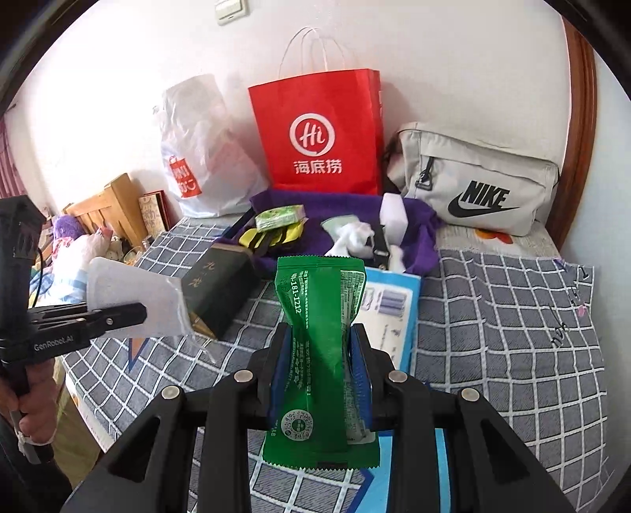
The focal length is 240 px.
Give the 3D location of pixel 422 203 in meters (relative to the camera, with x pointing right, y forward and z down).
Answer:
(0.182, 0.396, -0.117)

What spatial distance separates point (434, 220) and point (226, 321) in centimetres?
36.5

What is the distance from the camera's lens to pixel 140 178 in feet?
2.432

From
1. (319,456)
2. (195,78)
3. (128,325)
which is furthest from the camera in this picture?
(195,78)

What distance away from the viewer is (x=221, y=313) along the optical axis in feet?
0.957

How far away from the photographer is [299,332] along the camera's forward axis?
12.2 centimetres

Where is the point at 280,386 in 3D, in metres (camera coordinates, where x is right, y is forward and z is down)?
(-0.016, 0.086, 0.046)

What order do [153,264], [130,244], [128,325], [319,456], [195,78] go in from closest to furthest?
[319,456] < [128,325] < [195,78] < [153,264] < [130,244]

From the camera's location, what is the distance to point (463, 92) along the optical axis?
0.339 meters

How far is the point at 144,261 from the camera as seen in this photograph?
44.8cm

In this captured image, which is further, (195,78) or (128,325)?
(195,78)

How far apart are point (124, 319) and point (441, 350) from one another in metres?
0.319

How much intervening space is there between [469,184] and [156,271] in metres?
0.620

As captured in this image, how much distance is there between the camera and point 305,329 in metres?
0.121

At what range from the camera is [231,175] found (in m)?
0.453

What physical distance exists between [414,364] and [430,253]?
15.5 cm

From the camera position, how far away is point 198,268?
0.310 meters

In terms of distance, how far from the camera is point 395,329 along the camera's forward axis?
0.213m

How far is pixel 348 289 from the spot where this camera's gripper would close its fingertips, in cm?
3.0

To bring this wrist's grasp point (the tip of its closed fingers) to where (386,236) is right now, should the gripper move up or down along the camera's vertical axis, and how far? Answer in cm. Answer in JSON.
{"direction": "up", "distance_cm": 8.7}

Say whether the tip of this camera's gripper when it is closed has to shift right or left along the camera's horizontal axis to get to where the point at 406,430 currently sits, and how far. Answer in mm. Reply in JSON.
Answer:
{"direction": "right", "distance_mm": 23}

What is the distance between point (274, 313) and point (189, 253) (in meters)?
0.261

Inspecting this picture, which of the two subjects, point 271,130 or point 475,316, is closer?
point 475,316

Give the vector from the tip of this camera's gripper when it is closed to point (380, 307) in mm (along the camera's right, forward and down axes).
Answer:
(57, 103, 1)

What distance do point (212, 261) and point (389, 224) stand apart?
0.262 metres

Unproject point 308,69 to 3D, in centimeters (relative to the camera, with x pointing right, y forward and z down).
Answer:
(-2.7, 39.2, -42.8)
